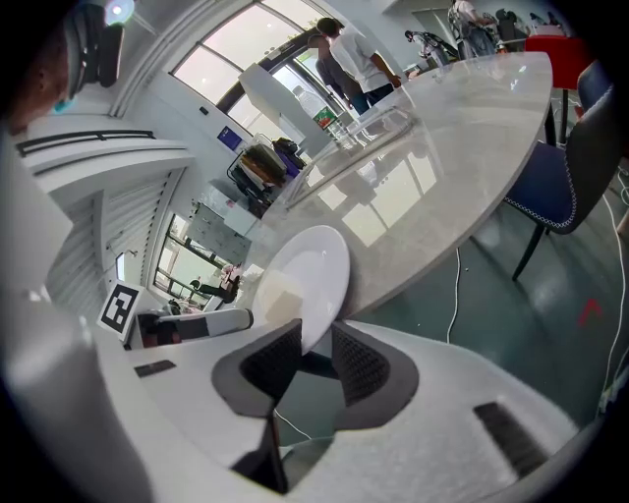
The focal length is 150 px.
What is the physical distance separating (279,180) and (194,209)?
1.81m

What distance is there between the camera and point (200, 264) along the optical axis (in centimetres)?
363.9

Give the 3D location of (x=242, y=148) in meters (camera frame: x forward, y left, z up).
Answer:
(2.411, 1.440, 1.886)

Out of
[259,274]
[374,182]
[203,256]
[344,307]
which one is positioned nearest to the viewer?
[344,307]

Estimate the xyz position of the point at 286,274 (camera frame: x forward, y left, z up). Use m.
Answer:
(0.184, 0.038, -0.037)

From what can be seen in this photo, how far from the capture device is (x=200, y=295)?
4056mm

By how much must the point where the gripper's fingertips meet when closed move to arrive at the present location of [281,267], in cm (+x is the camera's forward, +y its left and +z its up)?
(9.6, 4.1, 2.2)

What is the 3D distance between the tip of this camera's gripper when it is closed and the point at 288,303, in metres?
0.04

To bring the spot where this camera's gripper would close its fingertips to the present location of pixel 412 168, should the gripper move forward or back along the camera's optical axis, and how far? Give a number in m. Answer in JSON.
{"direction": "forward", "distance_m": 0.028}

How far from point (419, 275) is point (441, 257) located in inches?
0.73

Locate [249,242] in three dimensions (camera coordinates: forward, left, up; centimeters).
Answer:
(296.6, 141.4, 7.1)

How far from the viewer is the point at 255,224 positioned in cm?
273.0

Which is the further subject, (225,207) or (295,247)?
(225,207)

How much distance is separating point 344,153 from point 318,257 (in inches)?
11.74

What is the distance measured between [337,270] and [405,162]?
0.495 feet

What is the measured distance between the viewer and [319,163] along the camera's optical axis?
17.13 inches

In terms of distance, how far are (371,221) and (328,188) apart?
0.15 m

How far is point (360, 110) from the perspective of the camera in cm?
138.8

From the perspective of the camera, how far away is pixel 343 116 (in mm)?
1412

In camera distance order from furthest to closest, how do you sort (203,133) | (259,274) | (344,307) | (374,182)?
(203,133), (259,274), (374,182), (344,307)

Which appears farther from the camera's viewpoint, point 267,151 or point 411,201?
point 267,151

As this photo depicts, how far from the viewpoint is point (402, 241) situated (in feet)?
0.34

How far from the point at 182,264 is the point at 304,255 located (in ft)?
17.02

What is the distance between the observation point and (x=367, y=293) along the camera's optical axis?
0.10 m

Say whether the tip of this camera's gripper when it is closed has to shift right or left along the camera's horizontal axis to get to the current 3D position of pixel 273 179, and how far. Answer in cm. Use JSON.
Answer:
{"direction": "left", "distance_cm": 76.9}

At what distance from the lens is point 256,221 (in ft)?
8.85

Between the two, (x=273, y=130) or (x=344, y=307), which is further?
(x=273, y=130)
